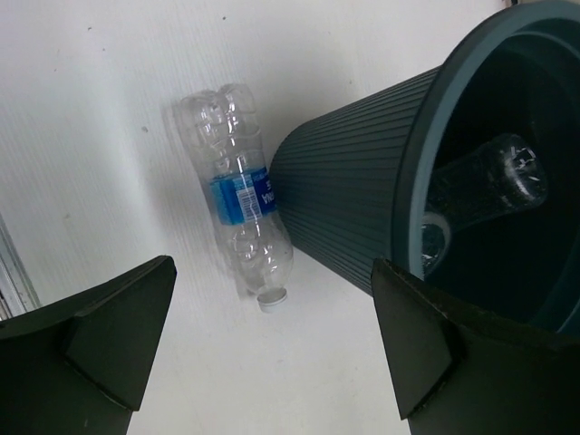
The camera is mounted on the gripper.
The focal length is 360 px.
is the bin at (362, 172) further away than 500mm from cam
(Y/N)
N
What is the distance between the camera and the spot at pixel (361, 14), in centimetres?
roughly 41.0cm
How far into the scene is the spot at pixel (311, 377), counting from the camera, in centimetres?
roughly 45.7cm
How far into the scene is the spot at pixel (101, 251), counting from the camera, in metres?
roughly 0.331m
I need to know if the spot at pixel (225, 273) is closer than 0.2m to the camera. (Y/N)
N
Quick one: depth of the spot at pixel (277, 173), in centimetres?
roughly 35.8cm
